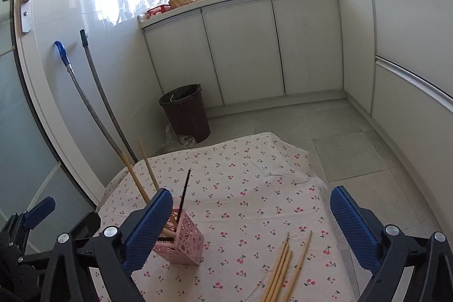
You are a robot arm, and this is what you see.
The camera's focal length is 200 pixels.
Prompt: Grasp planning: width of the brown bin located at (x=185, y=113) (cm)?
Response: 21.8 cm

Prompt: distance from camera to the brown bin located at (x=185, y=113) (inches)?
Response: 39.2 in

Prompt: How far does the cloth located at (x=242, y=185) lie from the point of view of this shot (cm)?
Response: 43.7 cm

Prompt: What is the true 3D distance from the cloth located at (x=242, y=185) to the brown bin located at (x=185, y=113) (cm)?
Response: 69.1 cm

